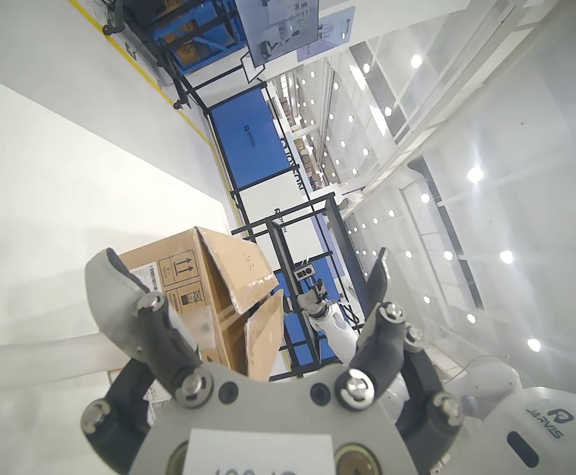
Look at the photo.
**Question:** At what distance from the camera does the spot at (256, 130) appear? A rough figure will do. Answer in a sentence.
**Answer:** It's 3.4 m away.

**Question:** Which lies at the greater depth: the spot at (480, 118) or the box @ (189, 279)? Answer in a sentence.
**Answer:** The spot at (480, 118) is further.

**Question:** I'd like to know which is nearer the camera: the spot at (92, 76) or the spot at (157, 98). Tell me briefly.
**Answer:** Should be the spot at (92, 76).

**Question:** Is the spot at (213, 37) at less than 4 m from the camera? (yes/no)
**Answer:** Yes

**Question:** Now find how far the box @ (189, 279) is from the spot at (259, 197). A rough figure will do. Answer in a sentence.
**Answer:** My estimate is 3.2 m.

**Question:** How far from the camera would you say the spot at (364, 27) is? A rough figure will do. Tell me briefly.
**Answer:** Looks like 3.0 m.

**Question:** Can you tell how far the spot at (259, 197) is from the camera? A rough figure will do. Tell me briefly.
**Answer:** Close to 3.4 m.

